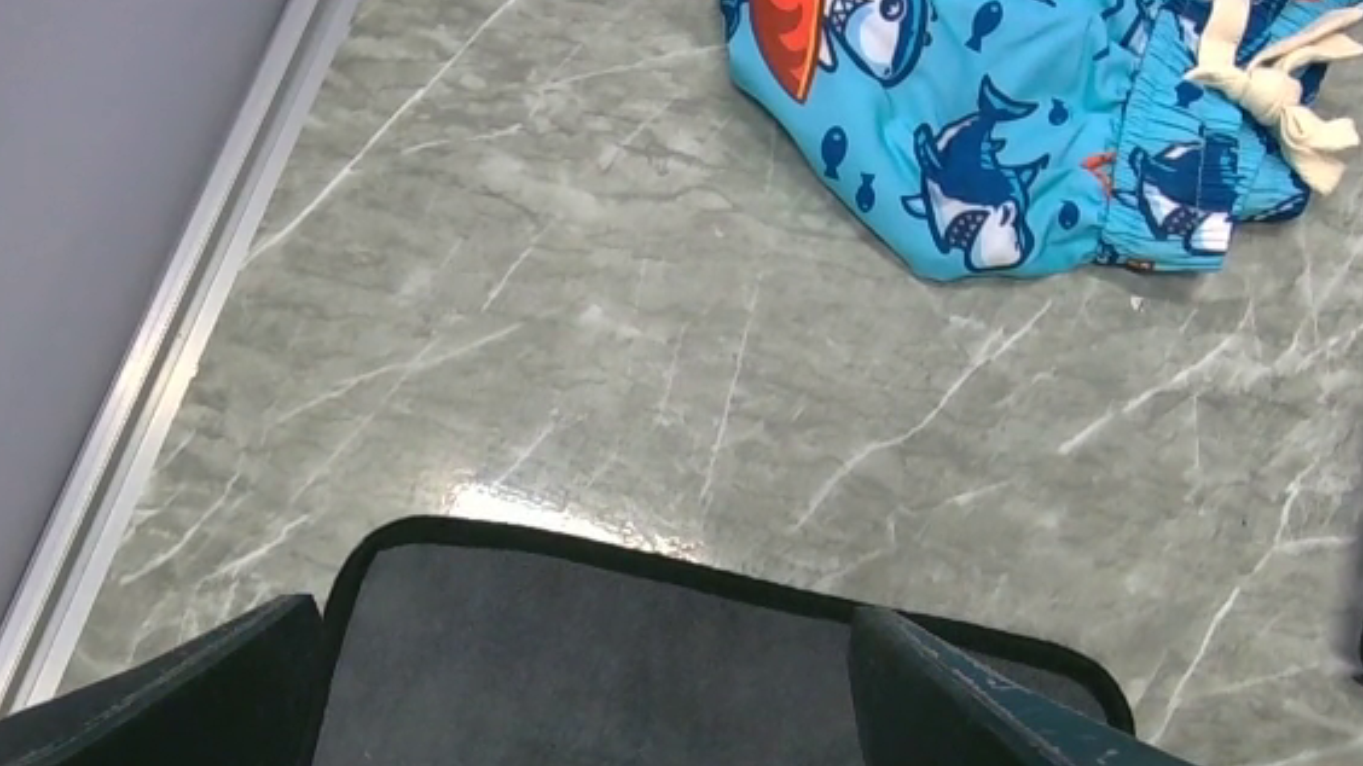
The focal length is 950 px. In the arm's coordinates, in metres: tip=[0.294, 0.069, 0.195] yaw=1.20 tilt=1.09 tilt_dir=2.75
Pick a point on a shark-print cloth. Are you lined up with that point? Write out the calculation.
Shark-print cloth: at (979, 83)
Spot straight below the gripper: (592, 673)
Error right in the image ≈ 0.137 m
Error up in the image ≈ 0.209 m
Image right, in the arm's axes = (cos(yaw), sin(yaw)) = (cos(1.20), sin(1.20)) = (0.362, 0.932)
Image up, in the arm's axes = (-sin(yaw), cos(yaw)) = (-0.932, 0.362)
Move = error right × image right + error up × image up = 0.137 × (0.362, 0.932) + 0.209 × (-0.932, 0.362) = (-0.145, 0.203) m
Goal = tip + move = (0.294, 0.069) + (-0.145, 0.203) = (0.149, 0.272) m
Length of the move = √((-0.145)² + 0.203²) = 0.249 m
Lined up (within 0.02 m)? 0.249 ≥ 0.02, so no
